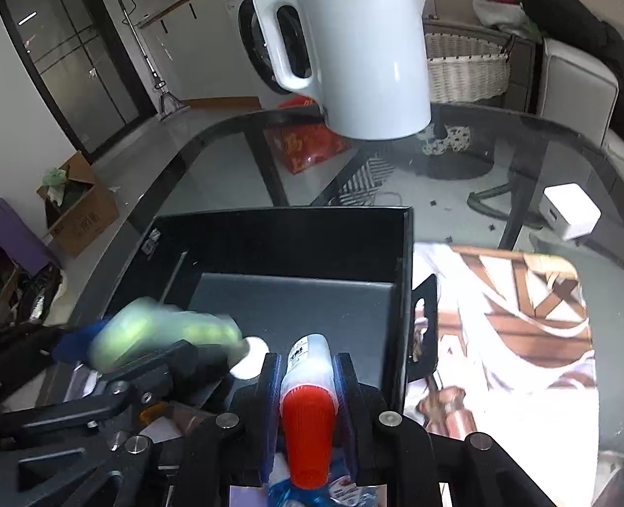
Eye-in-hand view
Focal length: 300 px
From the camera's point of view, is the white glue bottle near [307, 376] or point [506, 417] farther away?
point [506, 417]

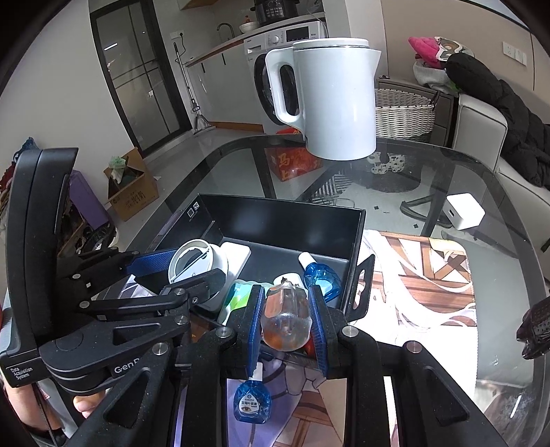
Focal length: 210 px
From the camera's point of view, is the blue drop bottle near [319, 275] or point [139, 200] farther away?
point [139, 200]

